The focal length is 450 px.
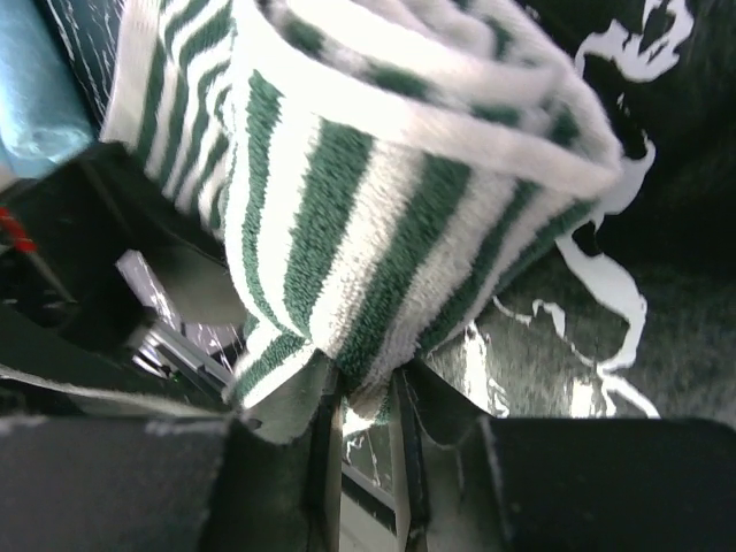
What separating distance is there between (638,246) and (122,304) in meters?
0.224

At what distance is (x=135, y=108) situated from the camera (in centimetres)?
20.1

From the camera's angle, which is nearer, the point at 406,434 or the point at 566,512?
the point at 566,512

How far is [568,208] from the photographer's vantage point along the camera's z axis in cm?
9.0

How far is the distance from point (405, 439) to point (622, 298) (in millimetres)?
79

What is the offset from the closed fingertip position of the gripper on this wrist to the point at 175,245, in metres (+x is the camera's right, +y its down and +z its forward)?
(-0.090, -0.036, 0.059)

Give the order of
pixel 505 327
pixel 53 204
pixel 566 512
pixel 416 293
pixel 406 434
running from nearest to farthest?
pixel 566 512 → pixel 406 434 → pixel 416 293 → pixel 505 327 → pixel 53 204

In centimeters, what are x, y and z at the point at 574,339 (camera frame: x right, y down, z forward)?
(6.0, 1.7, 13.3)

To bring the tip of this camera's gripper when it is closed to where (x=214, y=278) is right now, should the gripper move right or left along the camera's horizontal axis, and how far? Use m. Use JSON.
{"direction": "left", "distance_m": 0.074}

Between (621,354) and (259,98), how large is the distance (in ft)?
0.370

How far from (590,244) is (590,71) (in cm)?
4.2

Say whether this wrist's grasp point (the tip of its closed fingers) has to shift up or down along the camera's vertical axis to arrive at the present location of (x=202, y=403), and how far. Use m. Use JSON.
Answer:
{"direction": "down", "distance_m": 0.027}

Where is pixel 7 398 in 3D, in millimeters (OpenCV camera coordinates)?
(-127, 41, 155)

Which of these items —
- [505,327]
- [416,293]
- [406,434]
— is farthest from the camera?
[505,327]

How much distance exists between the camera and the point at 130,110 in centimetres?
20.3

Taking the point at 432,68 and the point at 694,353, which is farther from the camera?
the point at 694,353

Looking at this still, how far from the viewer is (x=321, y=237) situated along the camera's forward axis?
9.3 cm

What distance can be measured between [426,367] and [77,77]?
413 millimetres

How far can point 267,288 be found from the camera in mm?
110

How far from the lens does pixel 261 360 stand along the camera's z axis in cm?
15.0

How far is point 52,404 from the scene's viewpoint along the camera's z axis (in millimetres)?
169

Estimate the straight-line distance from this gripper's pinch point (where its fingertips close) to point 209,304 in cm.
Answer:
11.6

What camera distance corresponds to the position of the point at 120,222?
21.1cm

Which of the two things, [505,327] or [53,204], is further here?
[53,204]

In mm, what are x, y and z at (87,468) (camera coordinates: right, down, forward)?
(-20, 13, 32)

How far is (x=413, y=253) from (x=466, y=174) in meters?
0.019

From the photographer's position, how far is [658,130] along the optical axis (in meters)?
0.096
